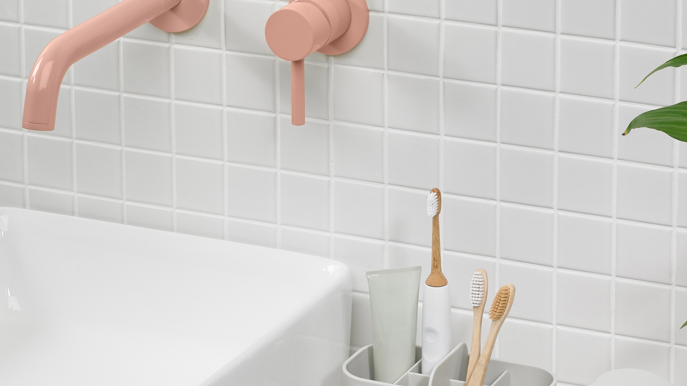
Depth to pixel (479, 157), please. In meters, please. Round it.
That's 1.13m.
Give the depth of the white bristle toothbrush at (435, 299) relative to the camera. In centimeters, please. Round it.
Approximately 111cm.
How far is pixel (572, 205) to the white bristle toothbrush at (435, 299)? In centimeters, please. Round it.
Close to 13cm.
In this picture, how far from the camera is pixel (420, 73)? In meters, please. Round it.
It's 1.13m away.
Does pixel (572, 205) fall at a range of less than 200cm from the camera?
yes
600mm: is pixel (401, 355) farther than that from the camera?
yes
